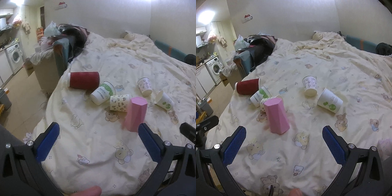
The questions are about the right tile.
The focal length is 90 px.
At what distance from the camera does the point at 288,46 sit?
1120mm

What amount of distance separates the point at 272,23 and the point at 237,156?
73.47 inches

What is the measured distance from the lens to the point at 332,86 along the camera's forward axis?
421 millimetres

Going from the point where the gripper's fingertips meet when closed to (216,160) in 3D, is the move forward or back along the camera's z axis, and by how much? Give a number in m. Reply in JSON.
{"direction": "back", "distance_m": 0.088}

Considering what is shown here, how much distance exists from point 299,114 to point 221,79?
3.812 ft

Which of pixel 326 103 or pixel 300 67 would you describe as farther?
pixel 300 67

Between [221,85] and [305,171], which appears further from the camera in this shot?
[221,85]

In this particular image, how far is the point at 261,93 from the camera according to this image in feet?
1.190

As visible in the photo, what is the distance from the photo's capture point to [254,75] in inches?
21.94

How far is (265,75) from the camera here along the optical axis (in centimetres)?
55.9

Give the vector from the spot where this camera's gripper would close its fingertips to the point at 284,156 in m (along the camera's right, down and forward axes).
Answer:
(-0.007, 0.114, 0.081)

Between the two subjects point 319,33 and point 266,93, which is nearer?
point 266,93

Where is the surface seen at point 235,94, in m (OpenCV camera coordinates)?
(-0.296, -0.018, 0.403)

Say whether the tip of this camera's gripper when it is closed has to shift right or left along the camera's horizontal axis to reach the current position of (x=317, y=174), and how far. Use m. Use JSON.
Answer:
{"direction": "right", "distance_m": 0.077}

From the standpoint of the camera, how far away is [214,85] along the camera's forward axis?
6.396 feet

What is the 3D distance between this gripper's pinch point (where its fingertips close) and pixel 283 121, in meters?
0.136

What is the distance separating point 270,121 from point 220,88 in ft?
7.752

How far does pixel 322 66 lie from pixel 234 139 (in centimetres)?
62.1

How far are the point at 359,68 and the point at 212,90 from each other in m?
3.014

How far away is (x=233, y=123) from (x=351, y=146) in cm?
36.7

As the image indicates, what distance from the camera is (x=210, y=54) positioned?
70.09 inches

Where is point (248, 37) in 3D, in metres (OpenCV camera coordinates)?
(-0.696, -0.988, 1.144)

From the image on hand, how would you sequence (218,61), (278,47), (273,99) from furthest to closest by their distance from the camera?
(218,61) > (278,47) > (273,99)

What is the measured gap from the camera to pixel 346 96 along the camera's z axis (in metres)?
0.349

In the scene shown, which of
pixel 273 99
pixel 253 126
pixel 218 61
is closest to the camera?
pixel 273 99

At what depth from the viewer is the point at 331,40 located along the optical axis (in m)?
1.064

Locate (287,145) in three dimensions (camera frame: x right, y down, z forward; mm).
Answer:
(-15, 131, 236)
